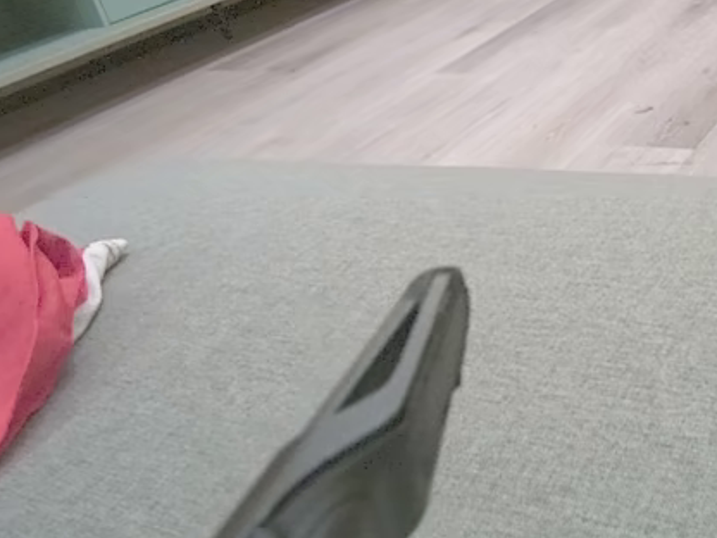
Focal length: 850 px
How far away from the viewer does the spot at (x=497, y=85) sit?
169.6 centimetres
is the camera less than 120 centimetres away from the spot at (x=7, y=118)
no
distance camera the spot at (x=710, y=216)
33.9 centimetres
